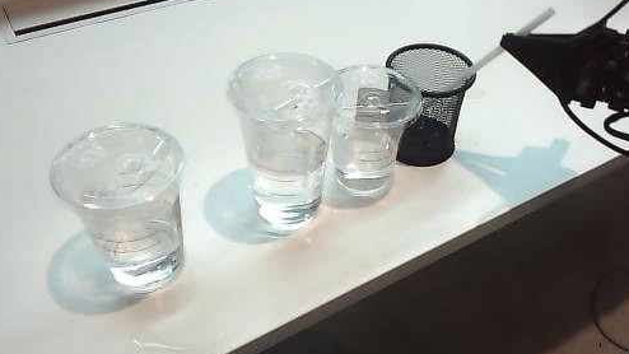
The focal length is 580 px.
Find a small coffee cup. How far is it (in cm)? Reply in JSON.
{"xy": [367, 131], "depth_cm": 51.7}
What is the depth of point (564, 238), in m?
1.53
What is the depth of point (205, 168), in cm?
61.8
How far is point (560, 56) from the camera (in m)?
0.49
